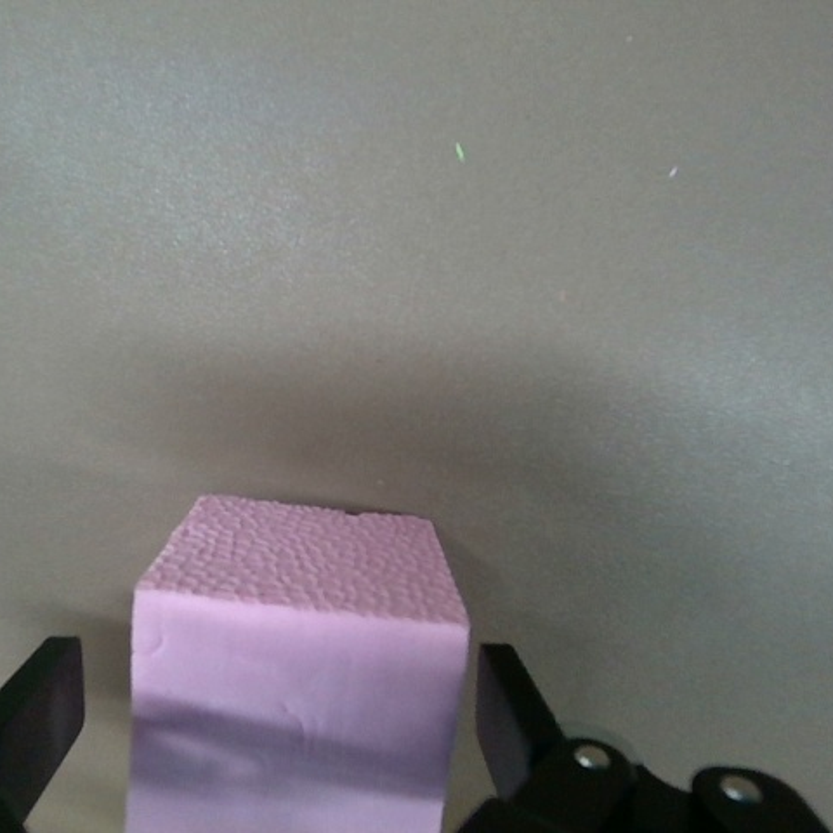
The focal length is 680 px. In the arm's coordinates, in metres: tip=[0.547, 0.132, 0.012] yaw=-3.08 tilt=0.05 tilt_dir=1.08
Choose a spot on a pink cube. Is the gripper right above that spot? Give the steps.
Pink cube: at (302, 679)
Spot straight below the gripper: (280, 678)
Error right in the picture ≈ 0.008 m
Error up in the picture ≈ 0.021 m
Picture right, in the arm's axes = (cos(yaw), sin(yaw)) = (cos(-3.08), sin(-3.08)) = (-0.998, -0.062)
Picture up, in the arm's axes = (-sin(yaw), cos(yaw)) = (0.062, -0.998)
Move = error right × picture right + error up × picture up = 0.008 × (-0.998, -0.062) + 0.021 × (0.062, -0.998) = (-0.007, -0.021) m
Target = tip + move = (0.547, 0.132) + (-0.007, -0.021) = (0.540, 0.111) m
Length of the move = √((-0.007)² + (-0.021)²) = 0.022 m
Lined up (within 0.02 m)? 0.022 ≥ 0.02, so no
